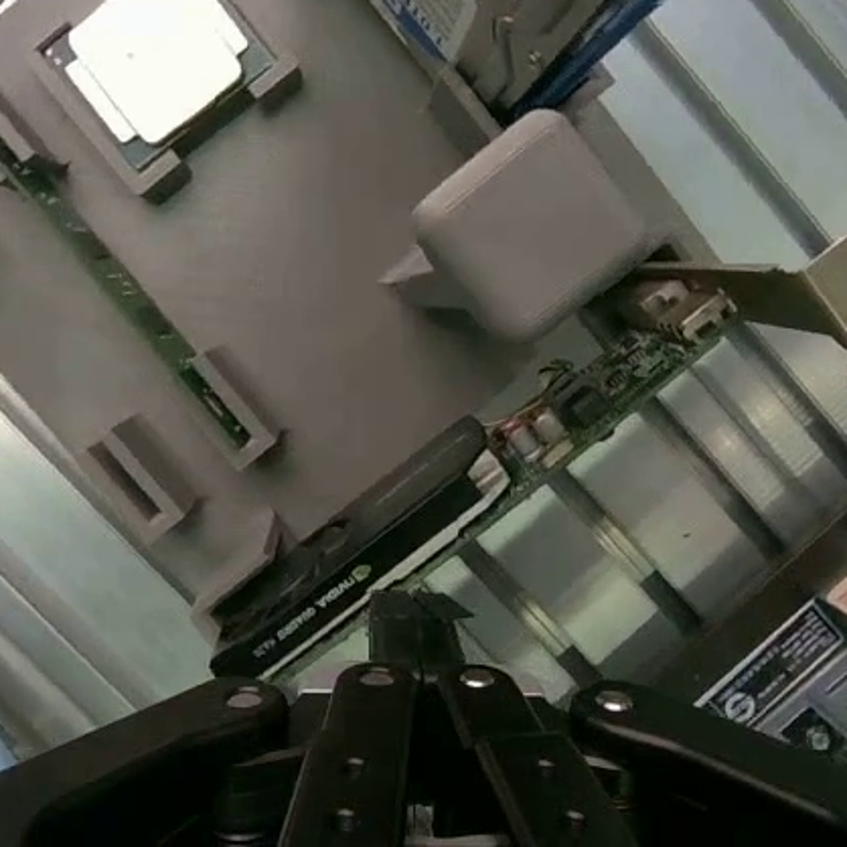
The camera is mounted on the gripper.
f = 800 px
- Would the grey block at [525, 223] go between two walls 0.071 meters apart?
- yes
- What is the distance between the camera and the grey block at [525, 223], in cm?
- ~12.4 centimeters
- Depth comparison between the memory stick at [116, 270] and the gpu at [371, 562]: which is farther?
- the memory stick
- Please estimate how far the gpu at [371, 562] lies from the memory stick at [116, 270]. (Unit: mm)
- ~125 millimeters
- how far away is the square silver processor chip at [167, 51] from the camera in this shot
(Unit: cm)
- ~24.0 centimeters
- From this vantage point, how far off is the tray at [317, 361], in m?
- ~0.264 meters
